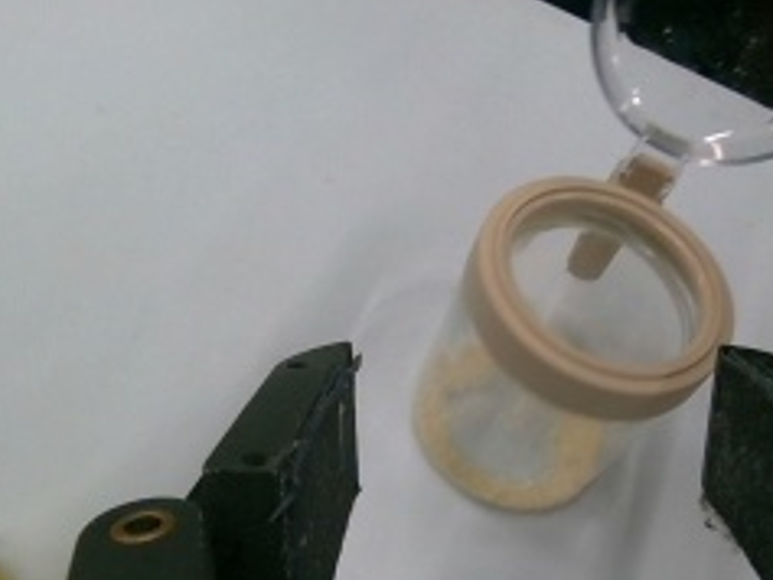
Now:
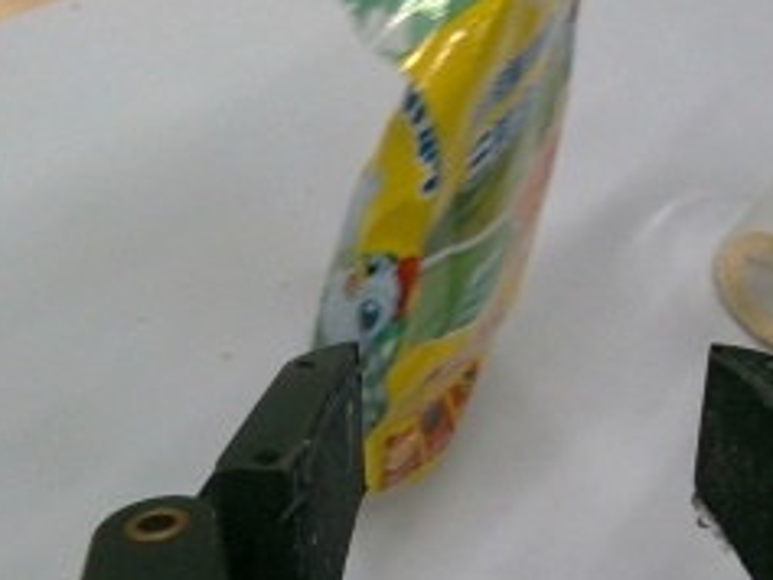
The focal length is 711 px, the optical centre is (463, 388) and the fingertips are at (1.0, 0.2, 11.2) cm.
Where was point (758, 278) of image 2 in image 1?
[466, 419]
